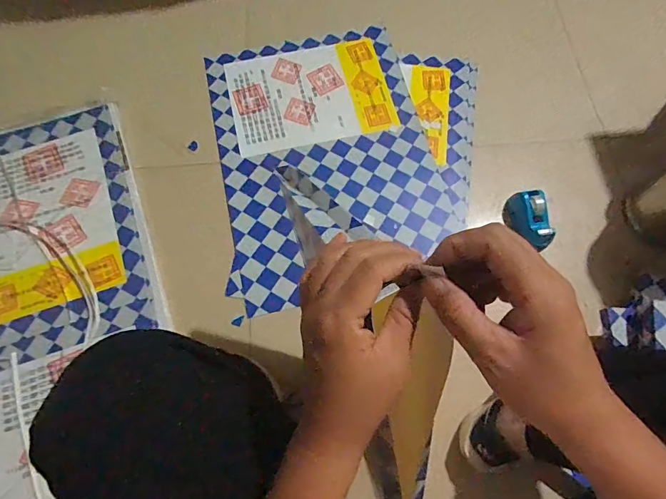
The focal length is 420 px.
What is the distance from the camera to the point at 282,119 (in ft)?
3.12

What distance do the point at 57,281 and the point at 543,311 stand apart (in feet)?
2.79

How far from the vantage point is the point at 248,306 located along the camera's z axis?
2.617 feet

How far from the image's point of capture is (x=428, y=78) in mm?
1002

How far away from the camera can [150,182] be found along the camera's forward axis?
2.859 feet

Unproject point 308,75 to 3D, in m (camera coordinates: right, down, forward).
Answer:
(-0.059, -0.412, 0.988)

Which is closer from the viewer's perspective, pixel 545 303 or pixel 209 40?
pixel 545 303

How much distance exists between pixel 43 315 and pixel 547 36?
1.32 metres

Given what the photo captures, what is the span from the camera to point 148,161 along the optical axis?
2.913 ft

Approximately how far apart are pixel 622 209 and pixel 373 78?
2.036ft

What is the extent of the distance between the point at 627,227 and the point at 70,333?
112.9cm

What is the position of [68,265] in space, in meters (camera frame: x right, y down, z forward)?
(-0.506, 0.031, 0.799)

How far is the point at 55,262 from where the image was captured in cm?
80.6

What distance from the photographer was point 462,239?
0.833 ft

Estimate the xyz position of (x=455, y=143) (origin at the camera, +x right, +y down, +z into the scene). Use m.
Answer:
(0.273, -0.237, 0.933)

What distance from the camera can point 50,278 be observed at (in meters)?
0.80

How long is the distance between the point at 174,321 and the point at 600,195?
90.5 cm

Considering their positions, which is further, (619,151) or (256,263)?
(619,151)

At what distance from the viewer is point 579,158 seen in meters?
0.90

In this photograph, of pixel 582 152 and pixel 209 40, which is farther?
pixel 209 40

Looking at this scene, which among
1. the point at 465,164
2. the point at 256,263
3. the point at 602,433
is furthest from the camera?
the point at 465,164

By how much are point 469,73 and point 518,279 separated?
91.1 centimetres

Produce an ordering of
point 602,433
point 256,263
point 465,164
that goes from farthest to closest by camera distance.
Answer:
point 465,164, point 256,263, point 602,433
